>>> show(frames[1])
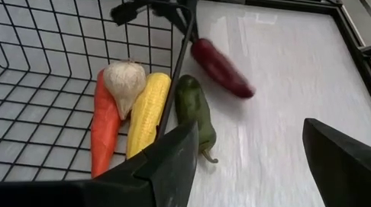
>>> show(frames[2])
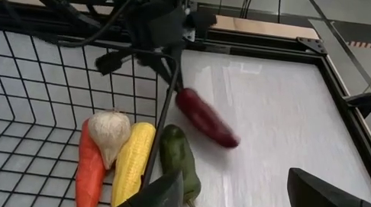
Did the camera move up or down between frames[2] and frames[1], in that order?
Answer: down
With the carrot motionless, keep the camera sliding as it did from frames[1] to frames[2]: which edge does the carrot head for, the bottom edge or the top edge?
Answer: the bottom edge
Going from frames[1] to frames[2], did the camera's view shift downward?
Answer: no
